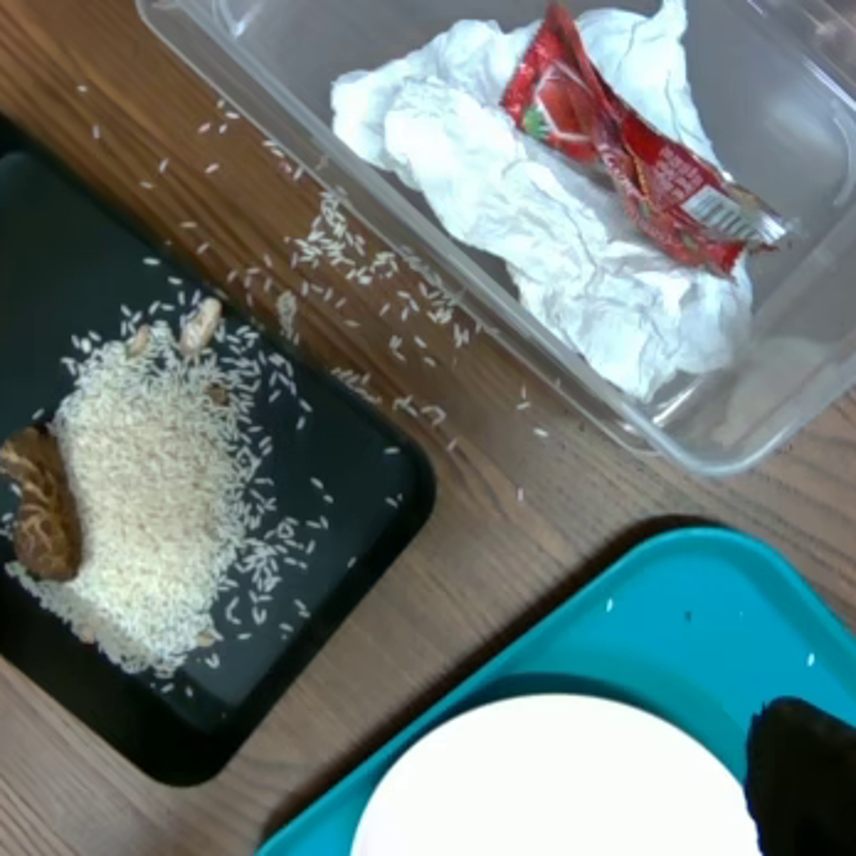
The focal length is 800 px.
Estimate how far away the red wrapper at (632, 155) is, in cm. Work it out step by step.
True span ≈ 11.6 cm
Endpoints: (527, 52), (737, 258)
Span in pixels = √((737 − 527)² + (258 − 52)²) = 294 px
Depth = focal length × true span / span in pixels = 800 × 11.6 / 294 = 31.6 cm
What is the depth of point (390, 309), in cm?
36.2
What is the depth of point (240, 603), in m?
0.375
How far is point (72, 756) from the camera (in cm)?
38.8
